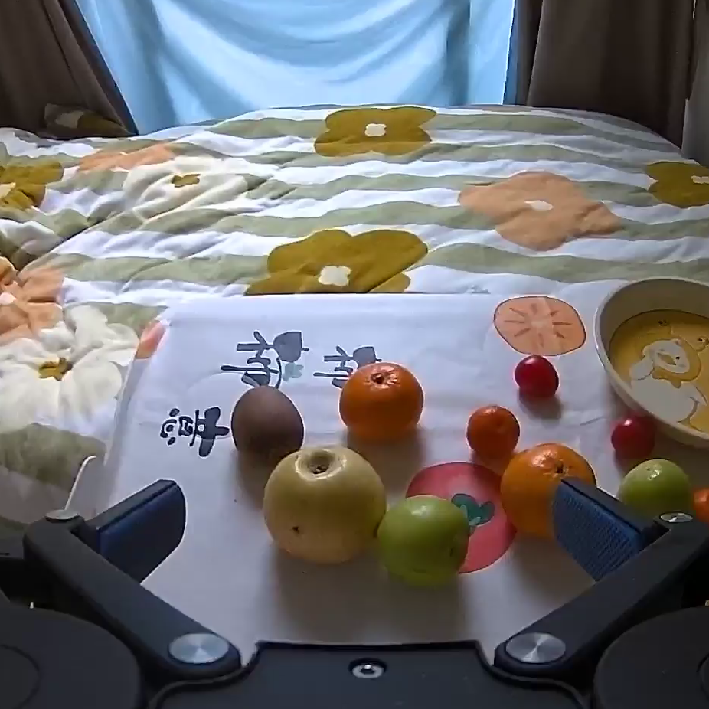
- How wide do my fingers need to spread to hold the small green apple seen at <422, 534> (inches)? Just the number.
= 2.0
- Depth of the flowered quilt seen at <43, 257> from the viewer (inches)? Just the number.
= 38.8
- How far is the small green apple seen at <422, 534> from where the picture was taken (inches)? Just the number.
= 11.9
